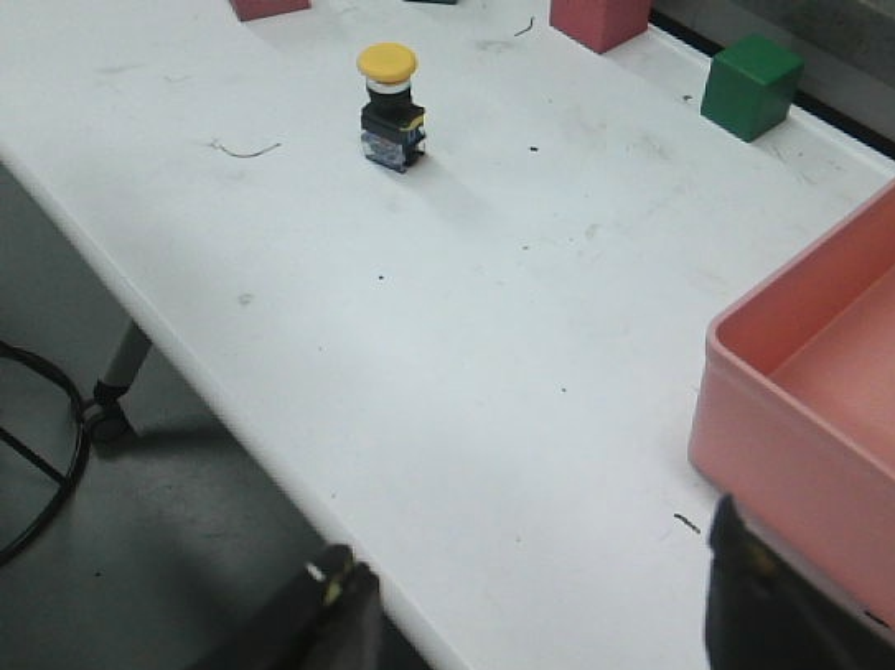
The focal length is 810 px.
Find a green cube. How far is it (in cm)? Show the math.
Pixel: (752, 81)
Edges: (711, 67), (789, 106)
Apparent size = √((789 − 711)² + (106 − 67)²) = 87 px
True size ≈ 6.5 cm
Depth = focal length × true size / apparent size = 810 × 6.5 / 87 = 60.5 cm
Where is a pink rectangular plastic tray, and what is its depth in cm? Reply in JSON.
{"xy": [877, 407], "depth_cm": 45.8}
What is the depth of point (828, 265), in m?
0.424
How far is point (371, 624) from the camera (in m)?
0.112
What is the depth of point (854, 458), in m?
0.327
